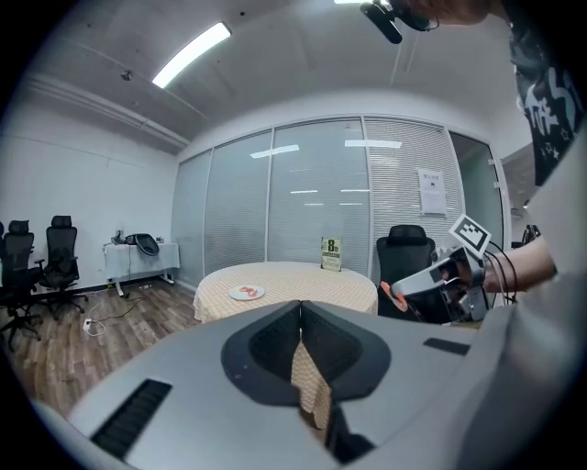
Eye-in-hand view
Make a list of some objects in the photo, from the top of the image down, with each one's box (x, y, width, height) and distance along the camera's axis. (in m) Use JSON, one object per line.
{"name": "black office chair", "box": [376, 225, 60, 96], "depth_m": 0.991}
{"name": "white plate", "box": [228, 285, 36, 15], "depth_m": 0.544}

